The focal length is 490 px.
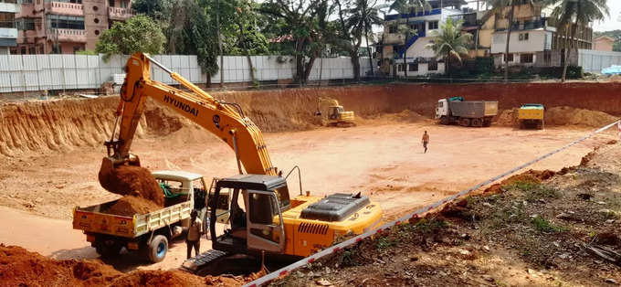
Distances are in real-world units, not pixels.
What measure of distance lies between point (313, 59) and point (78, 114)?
2424cm

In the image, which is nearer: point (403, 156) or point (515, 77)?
point (403, 156)

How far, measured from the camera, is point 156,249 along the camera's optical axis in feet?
37.9

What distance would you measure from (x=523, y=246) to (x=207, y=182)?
1630cm

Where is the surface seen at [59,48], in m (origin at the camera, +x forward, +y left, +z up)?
(42.81, 21.70, 8.18)

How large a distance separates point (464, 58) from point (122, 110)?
45006 mm

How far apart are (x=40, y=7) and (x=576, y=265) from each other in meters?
45.5

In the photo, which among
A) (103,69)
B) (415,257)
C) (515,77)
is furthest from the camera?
(515,77)

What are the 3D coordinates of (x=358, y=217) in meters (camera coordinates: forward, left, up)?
(8.53, -0.83, -1.27)

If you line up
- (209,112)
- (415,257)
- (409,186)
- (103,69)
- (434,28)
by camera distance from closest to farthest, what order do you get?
(415,257) < (209,112) < (409,186) < (103,69) < (434,28)

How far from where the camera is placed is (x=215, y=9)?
37844 mm

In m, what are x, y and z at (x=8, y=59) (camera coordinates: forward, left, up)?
(27.61, 16.85, 4.67)

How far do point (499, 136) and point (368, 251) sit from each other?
94.6 feet

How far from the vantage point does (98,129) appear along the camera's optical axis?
92.7 feet

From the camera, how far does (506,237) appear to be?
714cm

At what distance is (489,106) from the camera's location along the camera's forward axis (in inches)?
1510

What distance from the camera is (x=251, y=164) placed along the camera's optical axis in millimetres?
11695

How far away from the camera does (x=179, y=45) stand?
127 ft

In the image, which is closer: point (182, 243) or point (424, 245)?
point (424, 245)

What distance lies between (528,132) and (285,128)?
1769 cm

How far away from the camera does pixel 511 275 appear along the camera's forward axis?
5789 millimetres

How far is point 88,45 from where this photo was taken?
44.3 meters

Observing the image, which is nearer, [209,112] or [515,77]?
[209,112]
